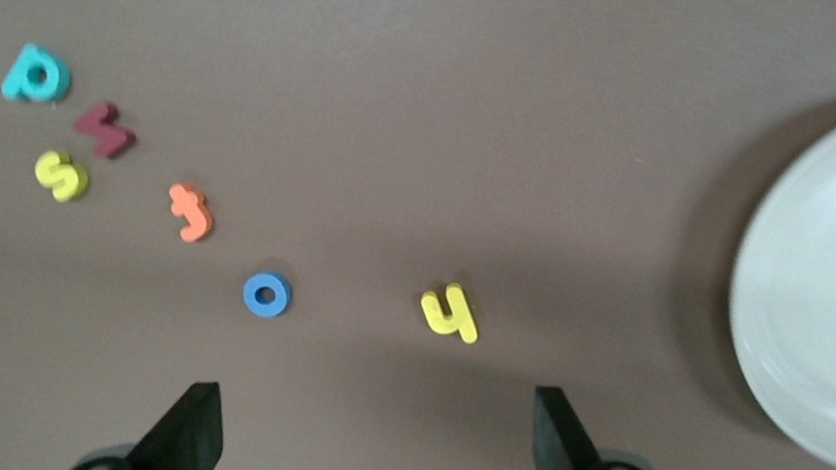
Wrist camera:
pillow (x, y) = Not in view
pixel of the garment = Garment not visible
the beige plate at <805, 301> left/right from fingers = Right by 218 mm
